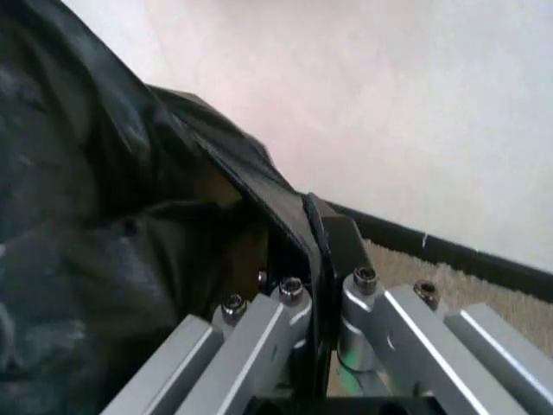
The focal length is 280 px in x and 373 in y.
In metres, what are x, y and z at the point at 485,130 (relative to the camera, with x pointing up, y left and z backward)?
(0.064, -0.230, -0.300)

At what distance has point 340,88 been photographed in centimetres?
35.3

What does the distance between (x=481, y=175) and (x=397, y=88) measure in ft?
0.446

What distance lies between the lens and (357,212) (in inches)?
19.74

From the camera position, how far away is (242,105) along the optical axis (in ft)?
1.482

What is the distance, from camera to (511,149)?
11.75 inches

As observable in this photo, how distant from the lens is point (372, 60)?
1.014 feet

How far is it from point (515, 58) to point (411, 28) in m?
0.090

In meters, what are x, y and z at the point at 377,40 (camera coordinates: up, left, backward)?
(0.134, -0.110, -0.292)

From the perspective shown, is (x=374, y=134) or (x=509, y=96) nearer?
(x=509, y=96)

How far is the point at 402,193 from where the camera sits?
419 millimetres

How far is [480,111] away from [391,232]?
0.741 ft

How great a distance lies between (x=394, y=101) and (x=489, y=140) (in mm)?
105

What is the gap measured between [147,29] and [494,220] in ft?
1.760

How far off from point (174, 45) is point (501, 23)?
399 millimetres

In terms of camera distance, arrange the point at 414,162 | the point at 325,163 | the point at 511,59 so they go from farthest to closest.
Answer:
1. the point at 325,163
2. the point at 414,162
3. the point at 511,59

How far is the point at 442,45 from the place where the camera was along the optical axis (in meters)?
0.267

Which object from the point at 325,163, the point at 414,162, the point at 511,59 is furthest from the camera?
the point at 325,163

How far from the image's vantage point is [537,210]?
333 millimetres

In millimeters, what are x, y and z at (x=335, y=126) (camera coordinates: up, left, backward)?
(89, -89, -398)

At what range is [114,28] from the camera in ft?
1.478

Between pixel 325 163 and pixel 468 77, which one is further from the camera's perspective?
pixel 325 163
